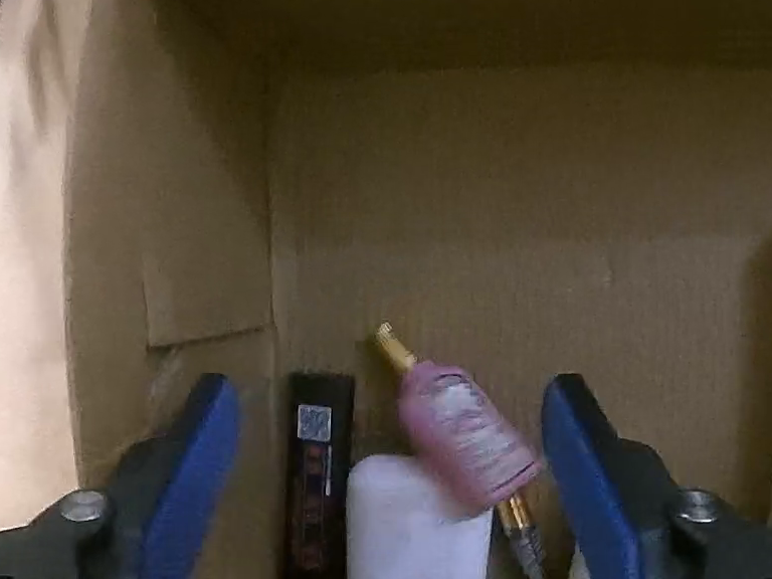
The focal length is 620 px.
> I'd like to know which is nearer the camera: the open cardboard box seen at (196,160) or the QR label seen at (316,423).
The open cardboard box
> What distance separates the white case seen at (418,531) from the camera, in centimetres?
About 16.1 cm
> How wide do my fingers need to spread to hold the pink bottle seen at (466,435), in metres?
About 0.024 m
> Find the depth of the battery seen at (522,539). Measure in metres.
About 0.171 m
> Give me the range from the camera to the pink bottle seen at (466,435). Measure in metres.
About 0.157 m
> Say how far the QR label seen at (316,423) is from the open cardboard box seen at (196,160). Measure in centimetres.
About 8.6 cm
